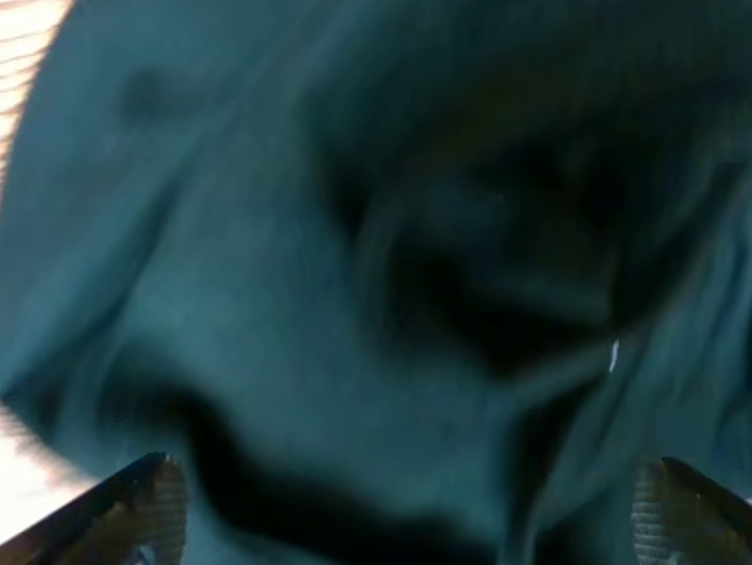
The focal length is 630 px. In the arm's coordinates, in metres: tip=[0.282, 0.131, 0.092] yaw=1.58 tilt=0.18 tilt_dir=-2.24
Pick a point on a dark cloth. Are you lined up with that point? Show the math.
Dark cloth: pixel (446, 205)
Spot straight below the gripper: (455, 279)
Gap right in the image ~ -0.004 m
Gap up in the image ~ 0.022 m
Image right, in the arm's axes = (cos(yaw), sin(yaw)) = (cos(1.58), sin(1.58)) = (-0.009, 1.000)
Image up, in the arm's axes = (-sin(yaw), cos(yaw)) = (-1.000, -0.009)
Move = gap right * image right + gap up * image up = -0.004 * (-0.009, 1.000) + 0.022 * (-1.000, -0.009) = (-0.022, -0.004) m
Goal = tip + move = (0.282, 0.131) + (-0.022, -0.004) = (0.260, 0.127) m
Distance to move = sqrt((-0.022)**2 + (-0.004)**2) = 0.022 m
Lined up (within 0.02 m)? 0.022 >= 0.02, so no
